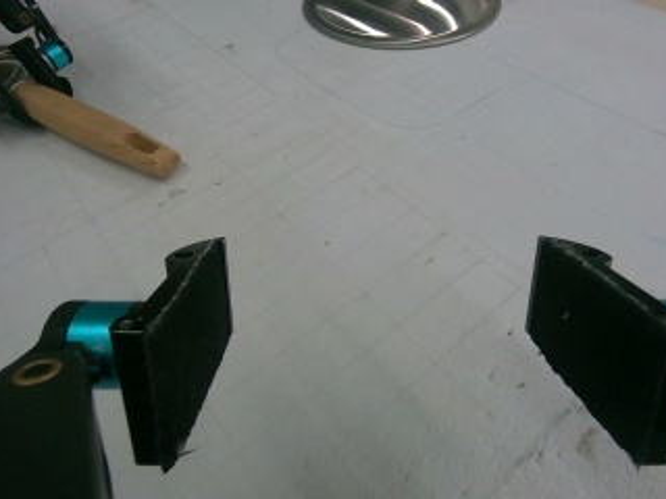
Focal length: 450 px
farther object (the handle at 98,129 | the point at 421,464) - The handle at 98,129
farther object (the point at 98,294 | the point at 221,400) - The point at 98,294
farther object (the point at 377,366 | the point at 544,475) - The point at 377,366
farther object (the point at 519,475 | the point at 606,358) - The point at 519,475
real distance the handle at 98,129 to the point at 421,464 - 222 millimetres
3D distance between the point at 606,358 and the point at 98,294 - 184 millimetres
